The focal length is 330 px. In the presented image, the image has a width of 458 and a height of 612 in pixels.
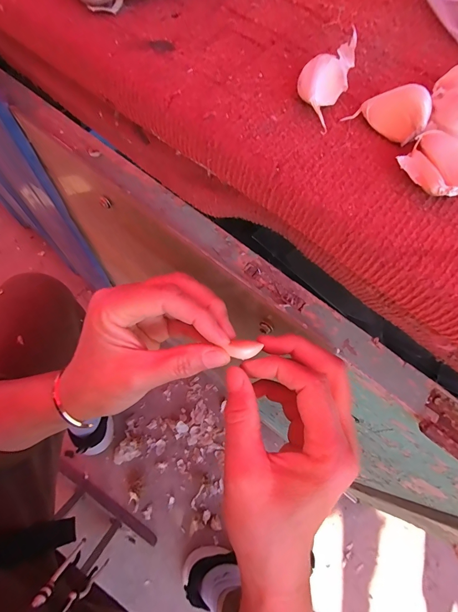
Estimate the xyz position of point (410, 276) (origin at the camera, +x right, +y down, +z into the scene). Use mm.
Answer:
(83, -14, 149)

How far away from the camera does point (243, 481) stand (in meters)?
0.183

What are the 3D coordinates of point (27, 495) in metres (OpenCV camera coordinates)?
(-0.252, 0.236, 0.408)

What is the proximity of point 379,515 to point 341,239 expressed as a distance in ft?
2.760

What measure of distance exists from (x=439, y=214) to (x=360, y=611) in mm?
889

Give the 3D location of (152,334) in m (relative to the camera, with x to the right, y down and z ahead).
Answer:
(-0.060, 0.022, 0.254)

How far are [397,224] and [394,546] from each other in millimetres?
881

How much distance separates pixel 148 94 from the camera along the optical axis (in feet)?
0.586

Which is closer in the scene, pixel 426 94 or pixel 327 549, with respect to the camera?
pixel 426 94

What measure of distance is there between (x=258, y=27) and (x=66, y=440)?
84.1 centimetres

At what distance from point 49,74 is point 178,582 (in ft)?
2.847

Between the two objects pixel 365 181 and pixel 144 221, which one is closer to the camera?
pixel 365 181

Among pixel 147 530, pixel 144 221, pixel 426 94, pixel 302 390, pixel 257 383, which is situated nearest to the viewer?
pixel 426 94

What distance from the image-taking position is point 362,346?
243 millimetres

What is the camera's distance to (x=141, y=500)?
73.6cm

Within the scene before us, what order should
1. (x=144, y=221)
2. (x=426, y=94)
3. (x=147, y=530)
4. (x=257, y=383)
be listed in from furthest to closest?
(x=147, y=530)
(x=144, y=221)
(x=257, y=383)
(x=426, y=94)

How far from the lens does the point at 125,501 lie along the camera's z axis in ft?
2.382

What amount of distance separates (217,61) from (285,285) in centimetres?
15.0

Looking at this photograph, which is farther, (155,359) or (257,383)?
(257,383)

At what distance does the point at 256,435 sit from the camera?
0.643 feet

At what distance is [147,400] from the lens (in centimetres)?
81.4

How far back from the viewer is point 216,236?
27.0 cm

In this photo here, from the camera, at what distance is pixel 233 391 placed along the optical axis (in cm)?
20.6
